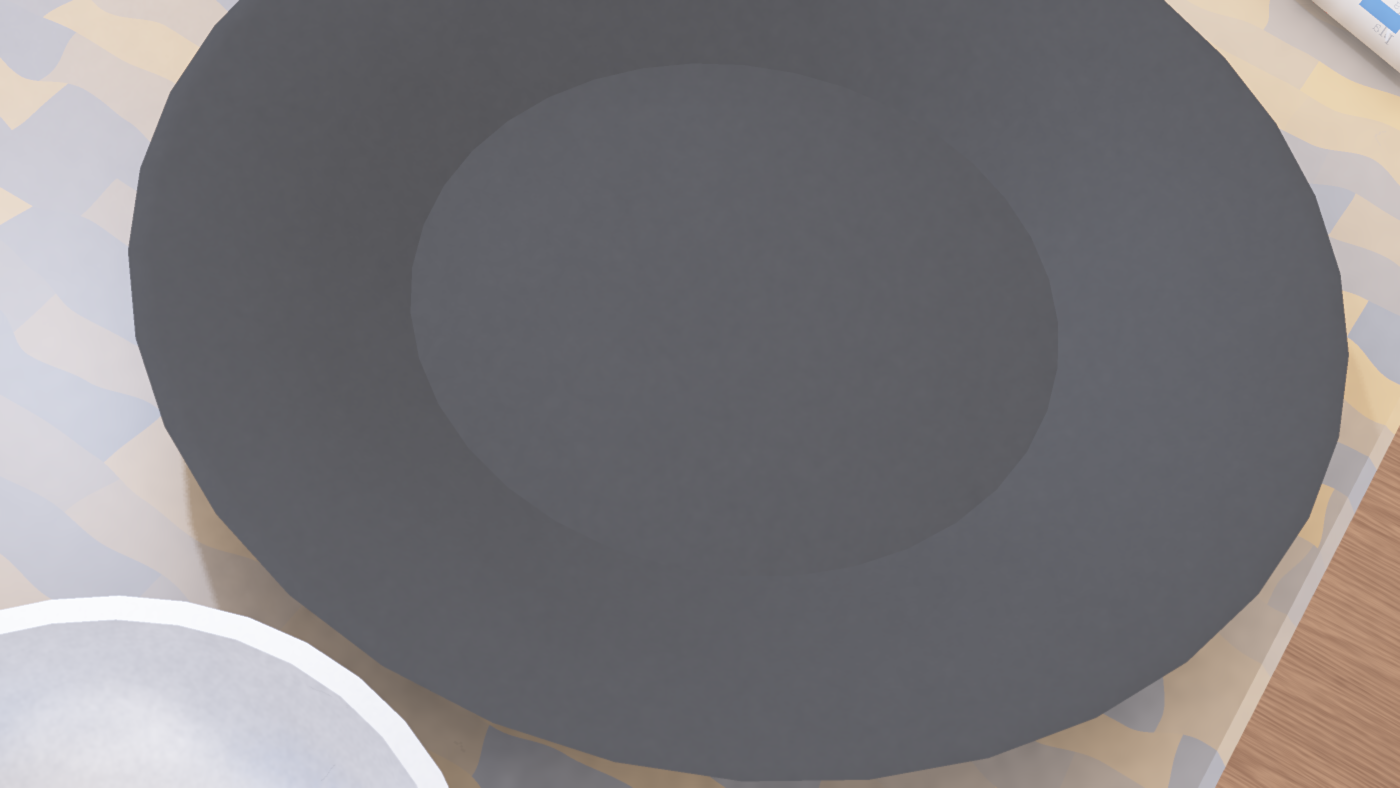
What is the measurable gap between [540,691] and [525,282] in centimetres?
7.4

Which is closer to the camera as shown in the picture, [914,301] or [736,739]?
[736,739]

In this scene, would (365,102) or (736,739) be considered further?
(365,102)

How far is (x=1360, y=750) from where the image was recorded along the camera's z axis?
107.9 cm

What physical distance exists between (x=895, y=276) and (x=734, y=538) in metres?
0.053

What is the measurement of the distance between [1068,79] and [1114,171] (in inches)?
0.72

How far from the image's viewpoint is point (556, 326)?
0.903 ft

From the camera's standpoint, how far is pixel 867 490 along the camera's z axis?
0.264 m

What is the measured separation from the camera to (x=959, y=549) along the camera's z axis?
0.258m

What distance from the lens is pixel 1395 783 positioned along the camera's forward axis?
1.069 m

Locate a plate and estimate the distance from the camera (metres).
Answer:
(744,357), 0.275 metres

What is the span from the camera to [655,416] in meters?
0.268

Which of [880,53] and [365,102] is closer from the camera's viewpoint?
[365,102]

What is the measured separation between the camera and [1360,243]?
0.306m

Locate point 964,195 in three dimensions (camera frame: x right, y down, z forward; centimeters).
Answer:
(4.1, -3.1, 29.8)

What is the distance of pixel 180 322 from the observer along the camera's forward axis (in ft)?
0.823

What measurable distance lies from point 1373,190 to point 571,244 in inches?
5.17

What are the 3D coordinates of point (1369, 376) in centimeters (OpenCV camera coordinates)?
(10.0, -0.3, 29.0)
